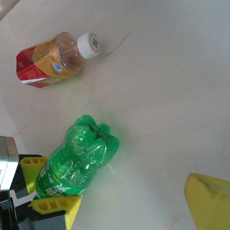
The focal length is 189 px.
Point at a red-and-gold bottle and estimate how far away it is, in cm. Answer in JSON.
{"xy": [50, 60], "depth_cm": 24.8}
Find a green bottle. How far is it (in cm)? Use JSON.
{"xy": [78, 162], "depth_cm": 20.0}
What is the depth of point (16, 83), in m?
0.387
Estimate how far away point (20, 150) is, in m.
0.357
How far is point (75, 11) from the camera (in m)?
0.304
